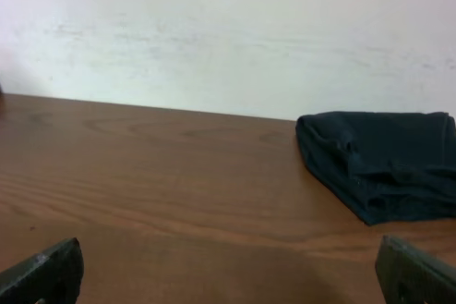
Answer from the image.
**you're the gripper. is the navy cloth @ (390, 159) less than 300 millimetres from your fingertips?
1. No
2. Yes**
1

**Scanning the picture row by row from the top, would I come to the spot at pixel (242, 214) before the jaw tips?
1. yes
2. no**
1

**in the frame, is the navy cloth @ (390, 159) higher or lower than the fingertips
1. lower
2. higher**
2

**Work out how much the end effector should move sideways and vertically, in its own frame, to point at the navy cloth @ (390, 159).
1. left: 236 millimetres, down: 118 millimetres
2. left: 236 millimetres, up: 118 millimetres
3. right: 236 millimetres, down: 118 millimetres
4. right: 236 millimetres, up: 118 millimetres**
3

